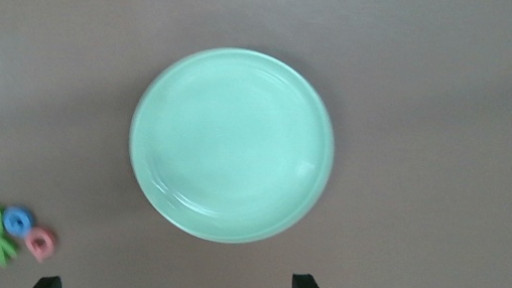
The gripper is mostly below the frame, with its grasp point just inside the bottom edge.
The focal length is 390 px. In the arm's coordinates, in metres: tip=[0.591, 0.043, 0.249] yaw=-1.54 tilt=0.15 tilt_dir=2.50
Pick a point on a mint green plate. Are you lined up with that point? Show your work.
Mint green plate: pixel (231, 143)
Where the gripper would land: (212, 142)
Gap right in the picture ≈ 0.019 m
Gap up in the picture ≈ -0.001 m
Picture right, in the arm's axes = (cos(yaw), sin(yaw)) = (cos(-1.54), sin(-1.54)) = (0.031, -1.000)
Picture up, in the arm's axes = (-sin(yaw), cos(yaw)) = (1.000, 0.031)
Move = gap right · picture right + gap up · picture up = 0.019 · (0.031, -1.000) + (-0.001) · (1.000, 0.031) = (0.000, -0.019) m
Goal = tip + move = (0.591, 0.043) + (0.000, -0.019) = (0.591, 0.024) m
Length of the move = √(0.000² + (-0.019)²) = 0.019 m
Lined up (within 0.02 m)? 0.019 < 0.02, so yes
